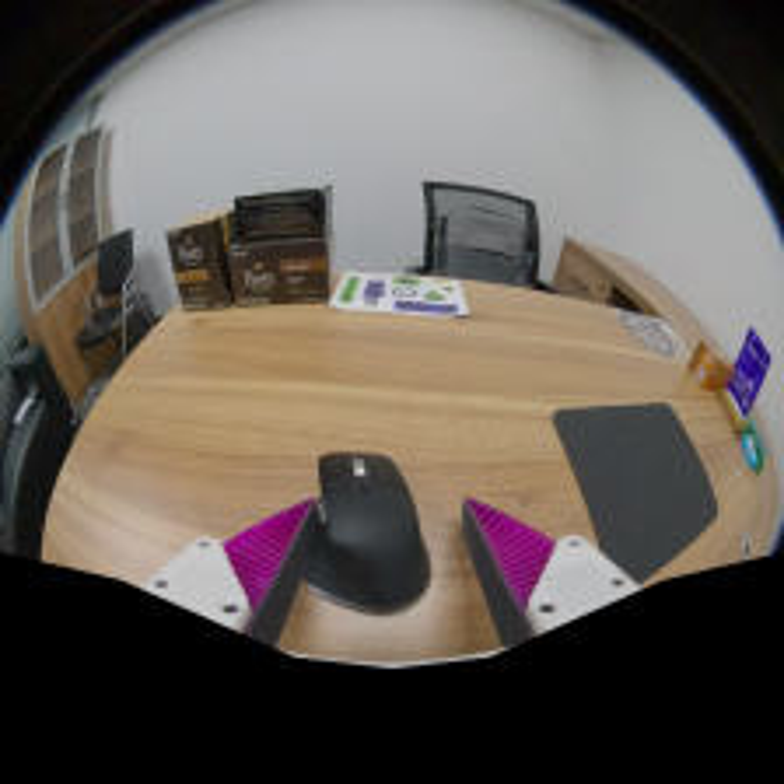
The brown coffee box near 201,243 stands 0.144 meters high.
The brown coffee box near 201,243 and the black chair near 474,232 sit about 0.747 meters from each other.
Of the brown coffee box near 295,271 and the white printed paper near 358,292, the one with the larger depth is the white printed paper.
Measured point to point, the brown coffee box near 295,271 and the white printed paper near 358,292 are 0.110 meters apart.
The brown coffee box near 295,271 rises 0.089 meters from the work surface.
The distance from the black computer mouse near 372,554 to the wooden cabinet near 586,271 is 1.287 meters.
